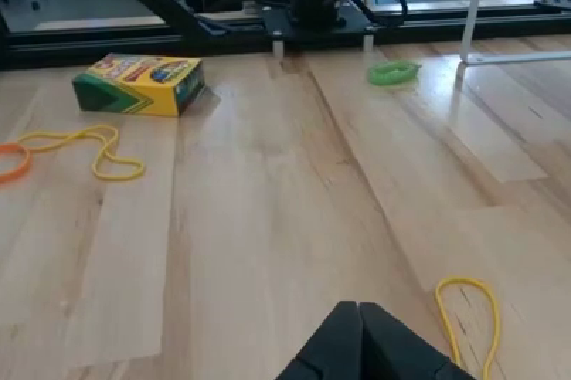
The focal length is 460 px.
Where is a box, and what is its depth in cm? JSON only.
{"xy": [131, 84], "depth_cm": 40.0}
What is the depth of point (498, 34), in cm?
58.6
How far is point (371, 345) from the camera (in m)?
0.082
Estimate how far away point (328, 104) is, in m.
0.432
